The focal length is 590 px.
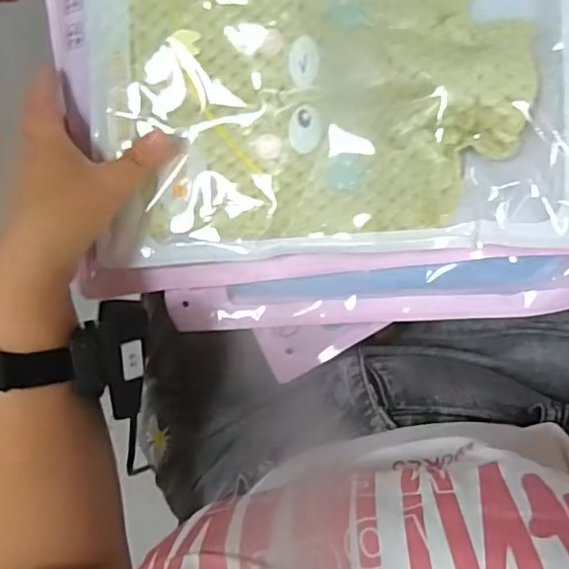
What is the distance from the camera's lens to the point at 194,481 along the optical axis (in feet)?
1.487

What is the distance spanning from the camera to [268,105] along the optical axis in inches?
14.96

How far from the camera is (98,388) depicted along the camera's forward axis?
0.366 meters

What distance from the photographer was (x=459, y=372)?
398 mm

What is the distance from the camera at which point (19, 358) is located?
1.128 feet

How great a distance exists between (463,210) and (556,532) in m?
0.186

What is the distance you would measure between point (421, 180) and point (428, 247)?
3.9cm

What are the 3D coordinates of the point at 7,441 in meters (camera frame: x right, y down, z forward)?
(-0.157, 0.089, 0.351)

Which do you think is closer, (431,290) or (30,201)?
(30,201)

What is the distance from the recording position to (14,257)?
1.155ft

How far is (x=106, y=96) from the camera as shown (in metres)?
0.400

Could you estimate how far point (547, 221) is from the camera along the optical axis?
1.037 ft

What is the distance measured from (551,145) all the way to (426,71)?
0.081m

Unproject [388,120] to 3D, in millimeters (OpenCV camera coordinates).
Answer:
(63, -98, 342)

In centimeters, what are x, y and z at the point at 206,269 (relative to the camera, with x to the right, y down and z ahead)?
(-5.3, -1.1, 41.1)

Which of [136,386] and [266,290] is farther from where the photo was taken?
[266,290]

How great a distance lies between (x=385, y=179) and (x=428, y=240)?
0.046 metres

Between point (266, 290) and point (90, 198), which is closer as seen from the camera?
point (90, 198)

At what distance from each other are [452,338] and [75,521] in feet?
0.926

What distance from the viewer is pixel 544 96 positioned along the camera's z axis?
1.033 feet

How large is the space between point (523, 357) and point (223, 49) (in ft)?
0.954
